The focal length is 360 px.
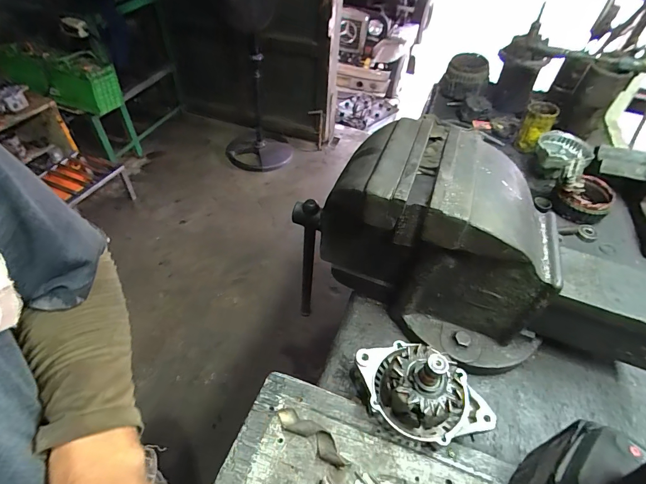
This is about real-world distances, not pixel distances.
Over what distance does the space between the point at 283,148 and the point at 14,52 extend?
1.430 metres

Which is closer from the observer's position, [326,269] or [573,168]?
[573,168]

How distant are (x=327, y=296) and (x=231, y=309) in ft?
1.433

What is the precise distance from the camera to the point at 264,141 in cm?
242.2

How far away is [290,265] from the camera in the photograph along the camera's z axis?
1.747m

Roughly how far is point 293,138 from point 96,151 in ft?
3.959

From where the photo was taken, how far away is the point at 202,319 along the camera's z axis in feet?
5.109

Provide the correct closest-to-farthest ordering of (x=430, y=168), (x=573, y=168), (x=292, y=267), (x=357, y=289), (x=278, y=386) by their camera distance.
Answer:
(x=278, y=386)
(x=357, y=289)
(x=573, y=168)
(x=430, y=168)
(x=292, y=267)

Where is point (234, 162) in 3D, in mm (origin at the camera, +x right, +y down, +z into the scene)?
(-586, -527, 2373)

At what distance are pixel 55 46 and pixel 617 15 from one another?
2267 millimetres

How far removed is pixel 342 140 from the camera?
8.791ft

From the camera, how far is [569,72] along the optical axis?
1018mm

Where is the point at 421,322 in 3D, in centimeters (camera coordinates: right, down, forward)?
(15.8, 13.0, 57.1)

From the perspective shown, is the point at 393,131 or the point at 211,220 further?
the point at 211,220

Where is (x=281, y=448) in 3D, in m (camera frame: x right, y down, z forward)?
(-0.052, 0.256, 0.444)

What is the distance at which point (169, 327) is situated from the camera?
5.015ft

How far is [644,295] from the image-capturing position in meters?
0.489

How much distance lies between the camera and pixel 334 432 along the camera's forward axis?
45.8cm

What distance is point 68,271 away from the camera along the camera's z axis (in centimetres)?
28.8

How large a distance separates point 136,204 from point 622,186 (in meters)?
2.095

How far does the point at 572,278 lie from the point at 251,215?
1704 millimetres

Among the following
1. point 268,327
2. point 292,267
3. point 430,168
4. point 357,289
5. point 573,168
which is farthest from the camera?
point 292,267
